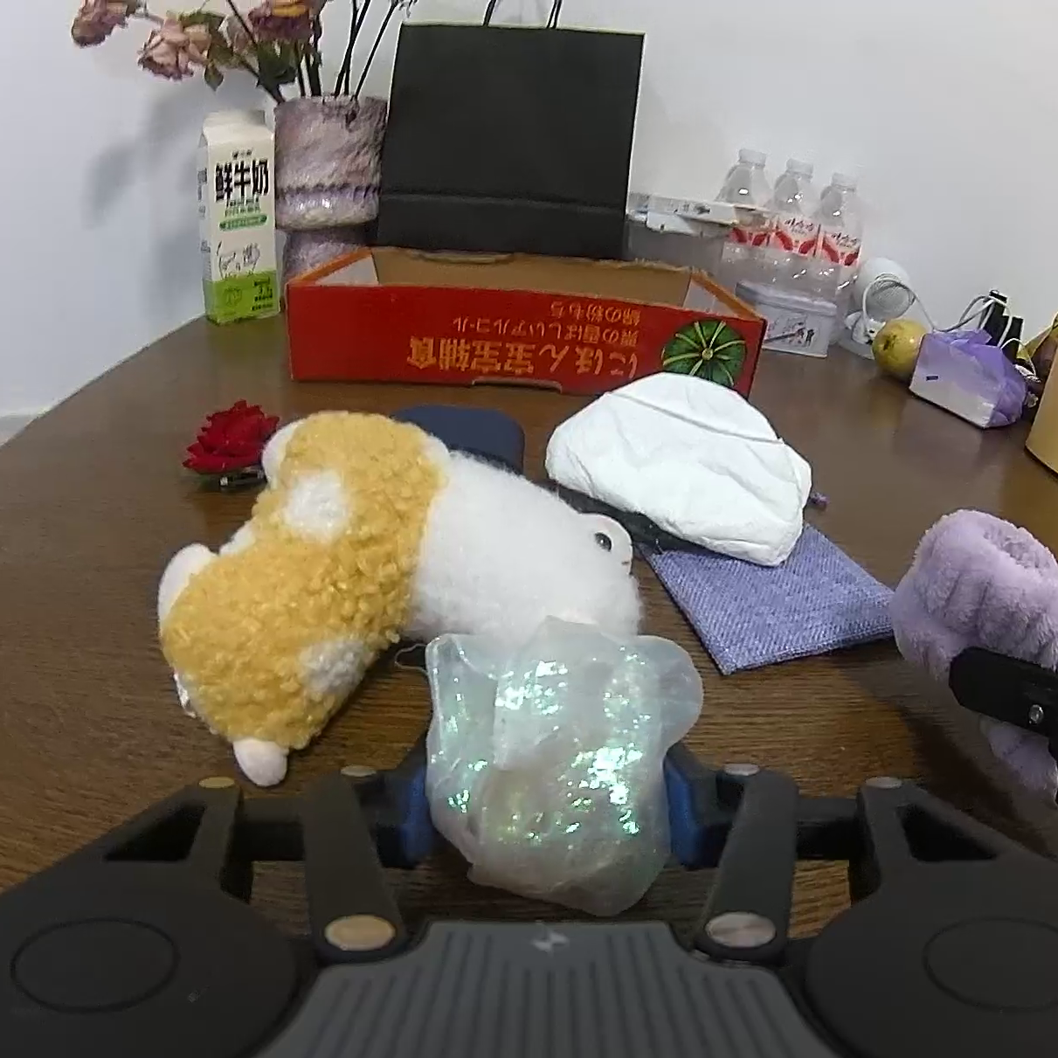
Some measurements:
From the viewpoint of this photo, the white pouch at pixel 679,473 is 27 cm away.
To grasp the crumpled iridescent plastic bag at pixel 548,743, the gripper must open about 4 cm.
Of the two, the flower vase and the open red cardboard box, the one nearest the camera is the open red cardboard box.
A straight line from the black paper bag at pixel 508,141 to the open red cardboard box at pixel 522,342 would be 31 cm long.
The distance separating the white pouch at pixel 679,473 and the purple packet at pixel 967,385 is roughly 47 cm.
